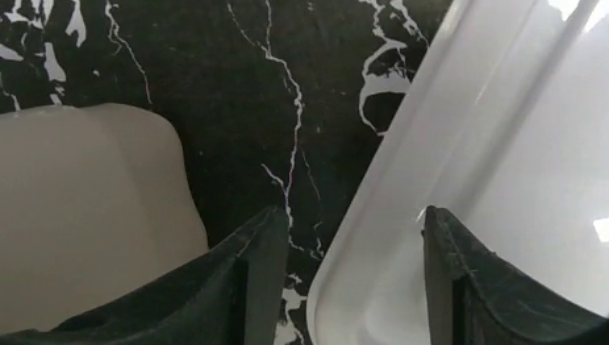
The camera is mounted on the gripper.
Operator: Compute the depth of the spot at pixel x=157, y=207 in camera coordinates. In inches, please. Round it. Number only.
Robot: 7
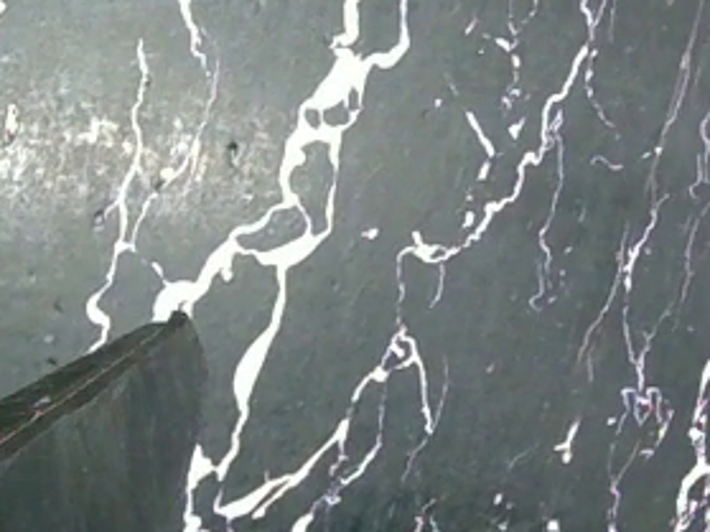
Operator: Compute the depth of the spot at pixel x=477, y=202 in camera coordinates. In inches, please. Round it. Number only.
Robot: 12
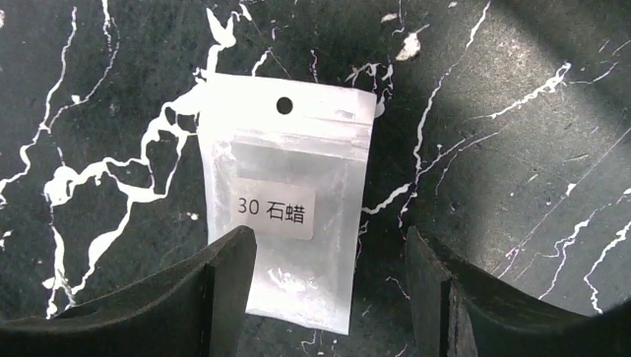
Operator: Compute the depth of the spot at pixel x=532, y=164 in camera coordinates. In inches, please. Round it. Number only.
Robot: 5
